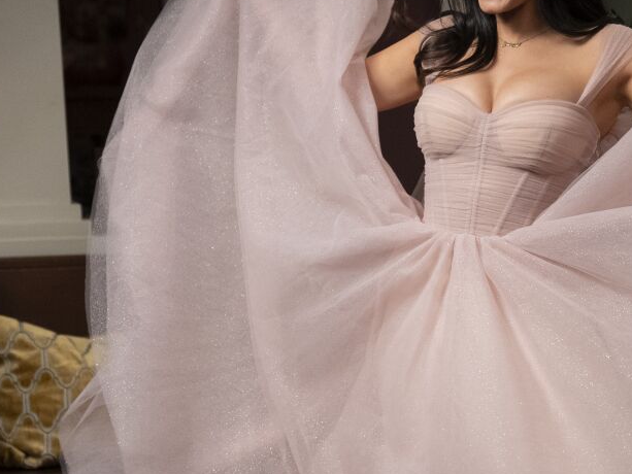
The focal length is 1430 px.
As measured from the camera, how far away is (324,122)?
280cm

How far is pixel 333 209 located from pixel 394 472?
563 millimetres

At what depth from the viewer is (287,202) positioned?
2.76m

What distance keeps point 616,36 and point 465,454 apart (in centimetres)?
98

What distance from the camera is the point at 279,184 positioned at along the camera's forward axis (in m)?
2.78

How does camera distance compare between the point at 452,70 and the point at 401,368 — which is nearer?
the point at 401,368

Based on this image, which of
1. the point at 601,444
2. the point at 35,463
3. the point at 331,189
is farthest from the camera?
the point at 35,463

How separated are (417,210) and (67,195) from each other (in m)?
1.61

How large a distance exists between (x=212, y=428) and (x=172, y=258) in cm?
35

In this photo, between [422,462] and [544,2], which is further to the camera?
[544,2]

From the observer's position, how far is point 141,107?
2.89m

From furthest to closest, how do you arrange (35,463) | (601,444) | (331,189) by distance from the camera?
(35,463) → (331,189) → (601,444)

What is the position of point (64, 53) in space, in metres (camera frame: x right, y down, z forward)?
(-1.17, -0.85, 6.69)

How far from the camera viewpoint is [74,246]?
417 cm

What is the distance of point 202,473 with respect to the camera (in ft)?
8.78

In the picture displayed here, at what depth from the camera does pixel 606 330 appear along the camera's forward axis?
2434 mm

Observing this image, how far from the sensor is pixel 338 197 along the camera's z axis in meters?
2.74

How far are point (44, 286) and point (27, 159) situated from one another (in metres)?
0.39

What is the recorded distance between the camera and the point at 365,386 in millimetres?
2538

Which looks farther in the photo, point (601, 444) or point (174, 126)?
point (174, 126)

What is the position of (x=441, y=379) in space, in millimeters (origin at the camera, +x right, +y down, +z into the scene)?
(215, 244, 2446)

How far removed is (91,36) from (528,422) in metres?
4.84

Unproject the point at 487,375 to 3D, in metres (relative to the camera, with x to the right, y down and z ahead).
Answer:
(0.29, 0.23, 2.42)
